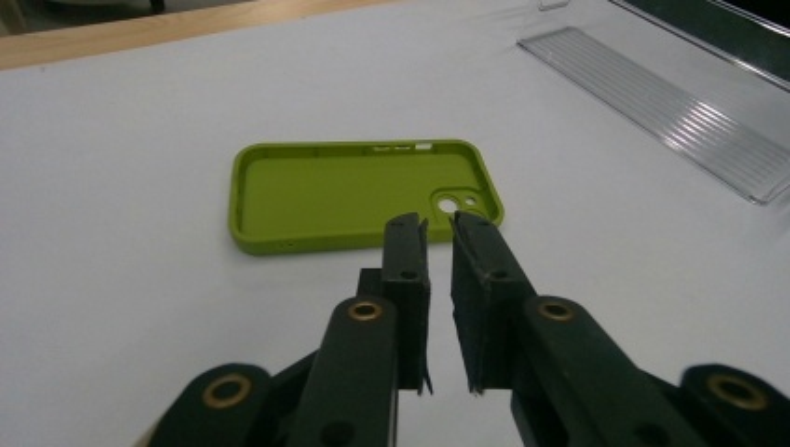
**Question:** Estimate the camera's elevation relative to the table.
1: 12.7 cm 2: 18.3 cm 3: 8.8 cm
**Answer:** 2: 18.3 cm

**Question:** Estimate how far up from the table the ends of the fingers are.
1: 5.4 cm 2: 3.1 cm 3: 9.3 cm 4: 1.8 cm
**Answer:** 3: 9.3 cm

